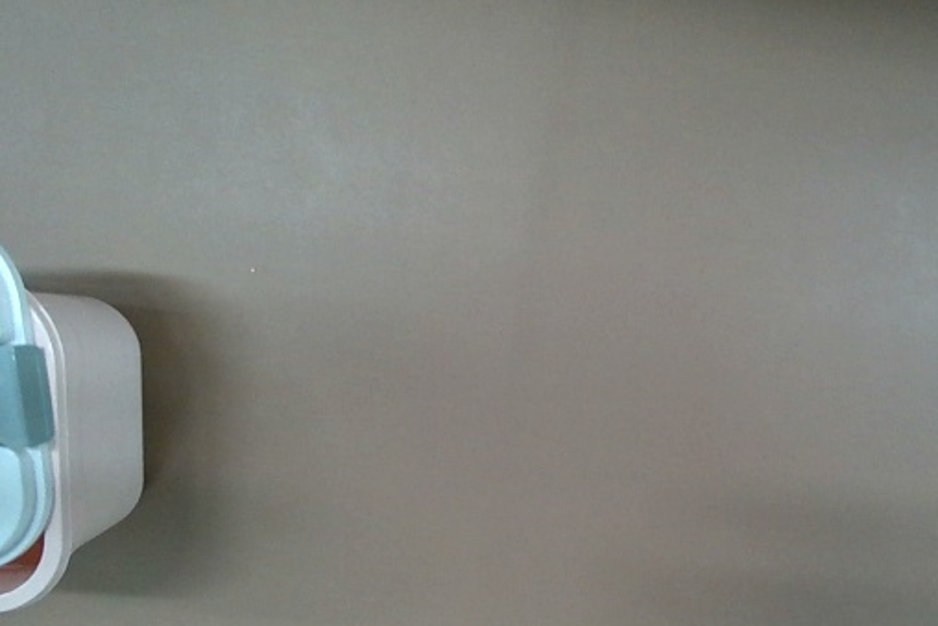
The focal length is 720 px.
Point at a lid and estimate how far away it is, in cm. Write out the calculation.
Location: (10, 372)
Endpoints: (12, 264), (12, 558)
Span in pixels = 558 - 264 = 294 px
True span ≈ 19.0 cm
Distance from the camera = focal length × true span / span in pixels = 720 × 19.0 / 294 = 46.5 cm
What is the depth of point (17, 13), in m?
0.56
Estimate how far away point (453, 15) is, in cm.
55.2
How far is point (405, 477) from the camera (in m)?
0.61
